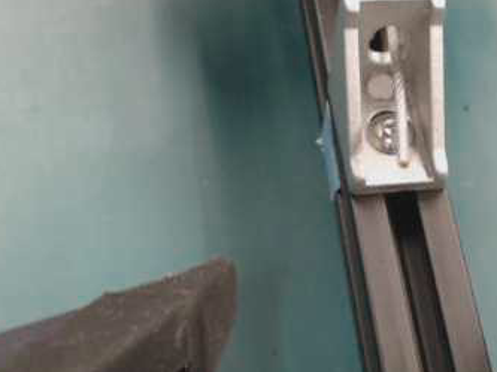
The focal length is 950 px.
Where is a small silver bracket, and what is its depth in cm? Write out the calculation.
Pixel: (385, 76)
Endpoints: (329, 90), (442, 88)
Apparent span = √((442 - 329)² + (90 - 88)²) = 113 px
Actual span ≈ 2.3 cm
Depth = focal length · actual span / apparent span = 950 · 2.3 / 113 = 19.3 cm
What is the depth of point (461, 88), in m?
0.244
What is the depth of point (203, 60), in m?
0.237
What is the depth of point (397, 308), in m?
0.167
